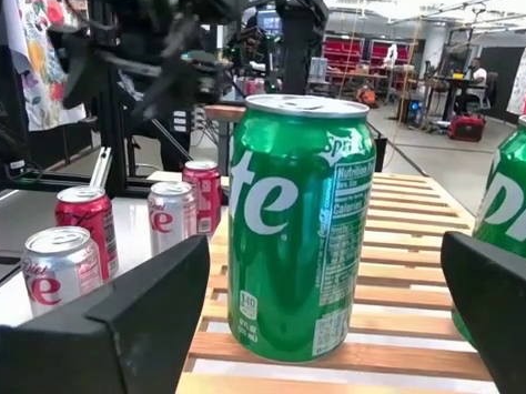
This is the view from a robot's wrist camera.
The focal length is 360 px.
<question>Would an on-camera flash light the green can @ (x=302, y=162) less strongly than the red Zero can @ (x=61, y=256)?</question>
<answer>no</answer>
<question>With a horizontal ruler's zero at the left edge of the photo, which has the smaller reading, the silver can @ (x=172, y=198) or the red Zero can @ (x=61, y=256)?</question>
<answer>the red Zero can</answer>
<question>Panning a tight window horizontally from the green can @ (x=302, y=162) toward the red Zero can @ (x=61, y=256): is that a pan to the right or left?</question>
<answer>left</answer>
<question>Would you agree or disagree that, from the camera's view, the silver can @ (x=172, y=198) is not on the gripper's left?</question>
<answer>disagree</answer>
<question>If y increases upward from the bottom of the image, is the y of the green can @ (x=302, y=162) minus the y of the red Zero can @ (x=61, y=256) positive or negative?</question>
<answer>positive</answer>
<question>If a flash went off at the camera, which object would its light reach last, the green can @ (x=302, y=162) or the red Zero can @ (x=61, y=256)?</question>
<answer>the red Zero can</answer>
